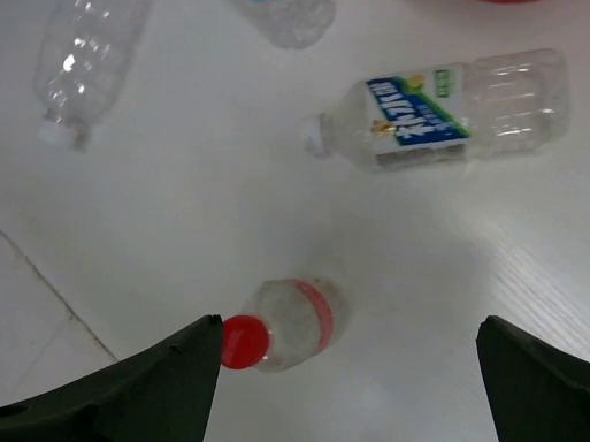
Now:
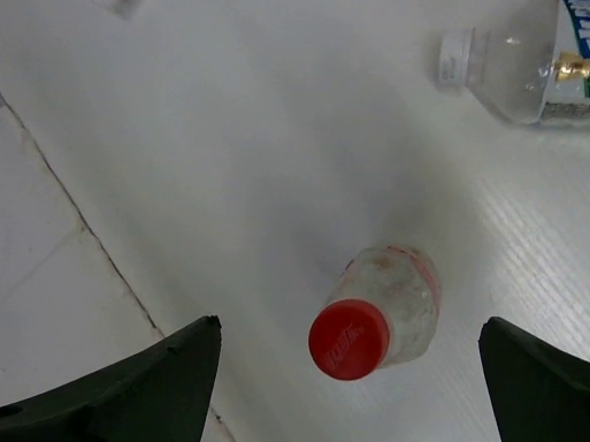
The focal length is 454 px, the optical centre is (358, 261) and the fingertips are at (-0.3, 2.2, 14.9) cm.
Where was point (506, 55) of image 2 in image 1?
[344, 128]
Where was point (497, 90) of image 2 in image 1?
[348, 152]
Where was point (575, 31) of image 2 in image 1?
[379, 105]
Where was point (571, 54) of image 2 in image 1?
[380, 120]
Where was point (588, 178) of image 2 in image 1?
[439, 198]
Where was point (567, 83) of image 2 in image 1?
[383, 139]
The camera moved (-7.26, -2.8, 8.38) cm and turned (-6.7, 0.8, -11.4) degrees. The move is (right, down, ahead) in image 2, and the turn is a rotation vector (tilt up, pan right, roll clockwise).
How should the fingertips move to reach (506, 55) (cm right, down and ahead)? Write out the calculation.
Match in image 1: (344, 128)
Lens distortion: small
Corrected for the turn = (344, 128) rotated by (6.7, -0.8, 11.4) degrees = (370, 68)
Disparity in x = 370 - 506 = -136 px
Pixels from centre = 370 - 358 = 12 px
Depth = (focal length * move right - pixels from centre * move ahead) / disparity = (454 * (-7.26) - 12 * 8.38) / (-136) = (-3296.04 - 100.56) / (-136) = -3396.6 / (-136) = 25.0 cm
Right of the camera ~ 8.3 cm
Down from the camera ~ -11.4 cm
Offset = (right, down, depth) - fingertips = (8.3, -11.4, 25.0) - (-0.3, 2.2, 14.9) = (8.6, -13.6, 10.1) cm
Between the fingers? no
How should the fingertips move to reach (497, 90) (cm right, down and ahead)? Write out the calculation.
Match in image 1: (348, 152)
Lens distortion: small
Corrected for the turn = (348, 152) rotated by (6.7, -0.8, 11.4) degrees = (369, 94)
Disparity in x = 369 - 497 = -128 px
Pixels from centre = 369 - 358 = 11 px
Depth = (focal length * move right - pixels from centre * move ahead) / disparity = (454 * (-7.26) - 11 * 8.38) / (-128) = (-3296.04 - 92.18) / (-128) = -3388.22 / (-128) = 26.5 cm
Right of the camera = (x - centre x) * depth / focal length = (497 - 358) * 26.5 / 454 = 8.1 cm
Down from the camera = (y - centre y) * depth / focal length = (90 - 261) * 26.5 / 454 = -10.0 cm
Offset = (right, down, depth) - fingertips = (8.1, -10.0, 26.5) - (-0.3, 2.2, 14.9) = (8.4, -12.2, 11.6) cm
Between the fingers? no
